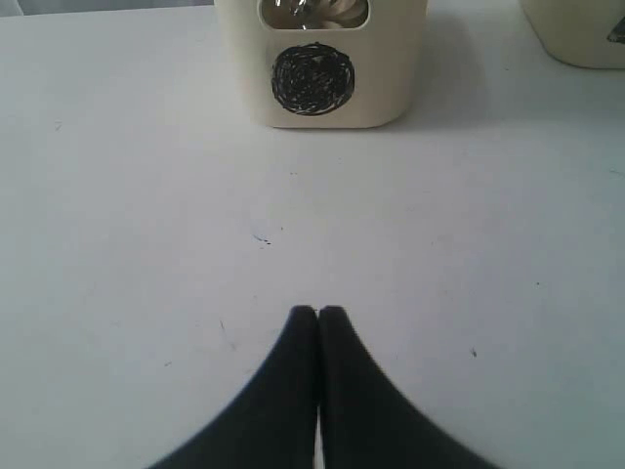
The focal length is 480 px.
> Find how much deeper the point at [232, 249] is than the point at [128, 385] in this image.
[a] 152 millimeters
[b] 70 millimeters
[b]
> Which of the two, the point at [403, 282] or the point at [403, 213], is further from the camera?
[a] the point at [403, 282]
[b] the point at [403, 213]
[b]
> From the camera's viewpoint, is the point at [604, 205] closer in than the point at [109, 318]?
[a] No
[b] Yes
[a]
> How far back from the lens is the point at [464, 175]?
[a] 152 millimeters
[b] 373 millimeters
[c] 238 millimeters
[b]
